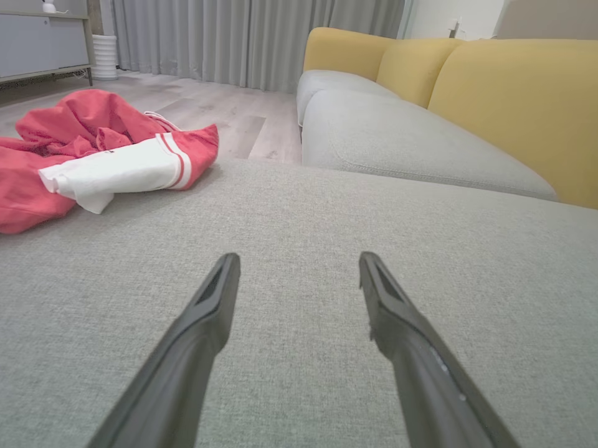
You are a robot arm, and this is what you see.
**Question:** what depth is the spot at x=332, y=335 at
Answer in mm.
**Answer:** around 189 millimetres

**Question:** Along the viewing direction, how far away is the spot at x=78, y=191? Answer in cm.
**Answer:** around 23.5 centimetres

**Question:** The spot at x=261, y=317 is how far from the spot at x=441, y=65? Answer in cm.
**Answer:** around 174.4 centimetres

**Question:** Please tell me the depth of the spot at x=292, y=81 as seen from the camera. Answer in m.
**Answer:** around 3.507 metres

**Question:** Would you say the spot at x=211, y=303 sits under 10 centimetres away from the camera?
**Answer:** yes

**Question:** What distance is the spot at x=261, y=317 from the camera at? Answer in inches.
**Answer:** around 7.6 inches

